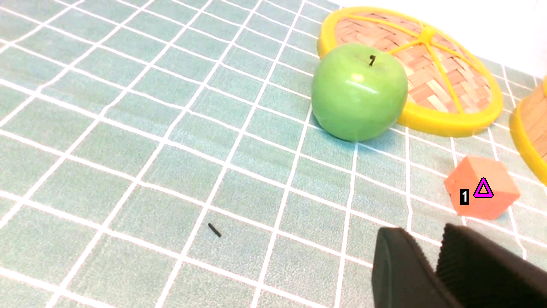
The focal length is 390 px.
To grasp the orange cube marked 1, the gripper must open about 53mm.
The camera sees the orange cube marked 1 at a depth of 290mm.
